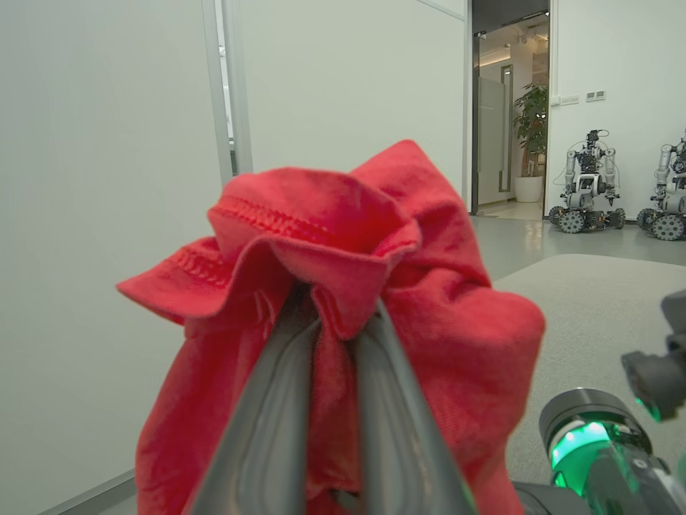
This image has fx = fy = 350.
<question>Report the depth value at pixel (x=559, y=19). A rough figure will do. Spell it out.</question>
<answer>three hundred forty-four centimetres</answer>
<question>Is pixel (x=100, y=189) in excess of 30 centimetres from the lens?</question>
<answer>yes</answer>
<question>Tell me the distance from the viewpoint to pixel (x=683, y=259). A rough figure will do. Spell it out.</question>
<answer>two hundred forty-five centimetres</answer>
